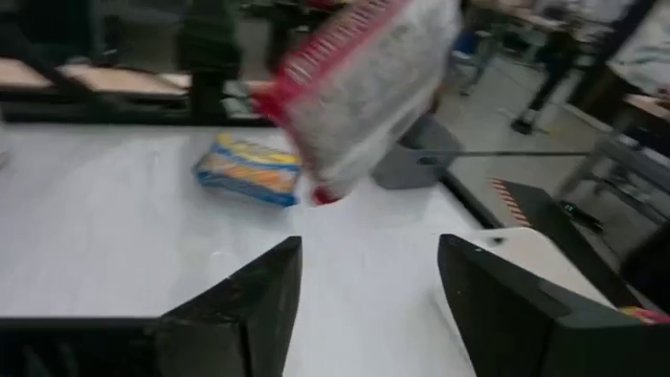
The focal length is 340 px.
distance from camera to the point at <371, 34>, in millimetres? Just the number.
152
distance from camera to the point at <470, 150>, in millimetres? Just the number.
2775
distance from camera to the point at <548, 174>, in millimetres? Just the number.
2810
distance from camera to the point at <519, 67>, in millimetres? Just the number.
4665
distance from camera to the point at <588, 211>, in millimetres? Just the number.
2443
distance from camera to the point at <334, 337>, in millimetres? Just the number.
319
